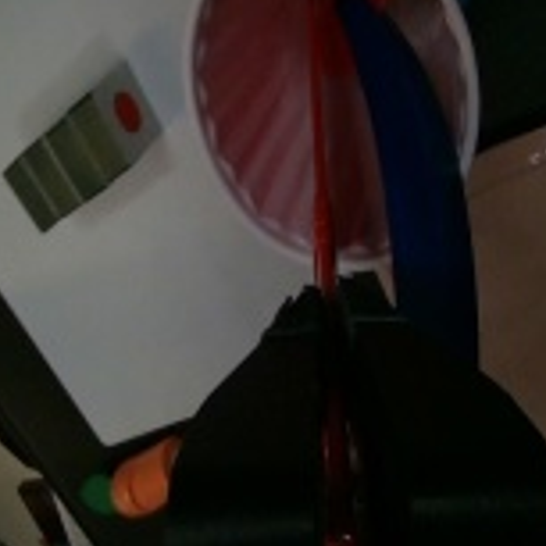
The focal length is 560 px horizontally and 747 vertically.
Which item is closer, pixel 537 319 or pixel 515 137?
pixel 515 137

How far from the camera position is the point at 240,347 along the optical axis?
0.401 metres

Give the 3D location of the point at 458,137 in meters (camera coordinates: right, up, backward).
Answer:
(0.056, 0.031, -0.165)

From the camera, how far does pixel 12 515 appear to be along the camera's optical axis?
82.13 inches

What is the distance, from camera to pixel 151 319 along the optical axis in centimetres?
41.9

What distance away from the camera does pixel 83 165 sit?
1.067ft

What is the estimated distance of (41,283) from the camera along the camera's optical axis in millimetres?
443

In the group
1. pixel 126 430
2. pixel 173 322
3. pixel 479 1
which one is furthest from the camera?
pixel 126 430

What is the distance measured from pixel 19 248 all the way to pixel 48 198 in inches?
4.37

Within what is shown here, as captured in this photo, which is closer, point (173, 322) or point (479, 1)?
point (479, 1)

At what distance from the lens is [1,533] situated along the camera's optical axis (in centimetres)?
217.1

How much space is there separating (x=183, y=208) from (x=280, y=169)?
0.487 ft

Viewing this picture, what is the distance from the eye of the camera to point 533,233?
0.290 metres

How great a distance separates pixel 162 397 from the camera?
1.495 feet

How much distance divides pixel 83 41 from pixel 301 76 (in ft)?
0.554

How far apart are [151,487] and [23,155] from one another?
0.777 ft

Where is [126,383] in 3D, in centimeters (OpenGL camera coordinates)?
(-11.8, -6.7, -46.2)

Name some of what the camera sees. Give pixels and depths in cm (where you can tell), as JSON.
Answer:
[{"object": "red cup", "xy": [273, 41], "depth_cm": 21.5}, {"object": "blue knife", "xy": [408, 130]}, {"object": "red knife", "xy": [322, 165]}, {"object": "dark green sushi roll", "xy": [101, 137], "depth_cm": 31.9}]
